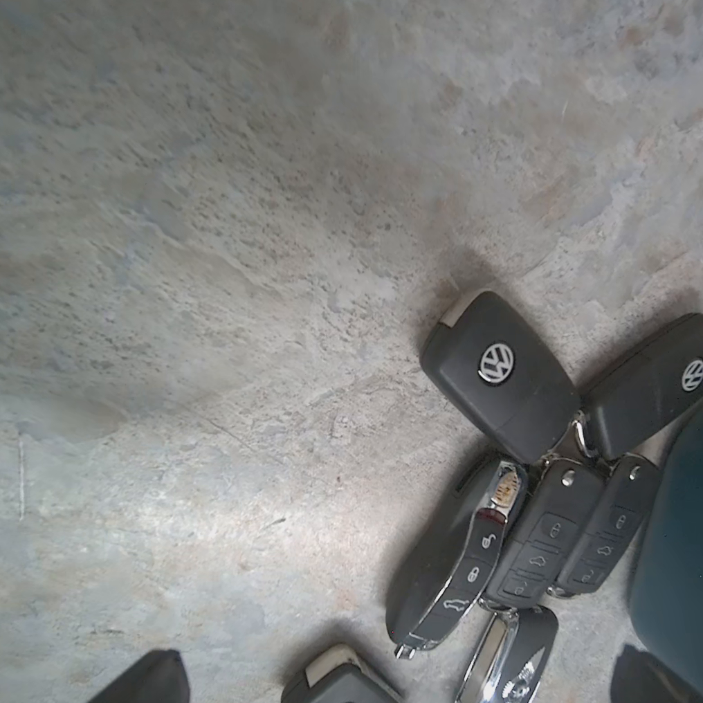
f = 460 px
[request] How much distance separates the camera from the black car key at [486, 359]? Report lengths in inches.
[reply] The depth is 5.6 inches.
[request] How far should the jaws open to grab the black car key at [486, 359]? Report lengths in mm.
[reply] I'd say 33 millimetres.
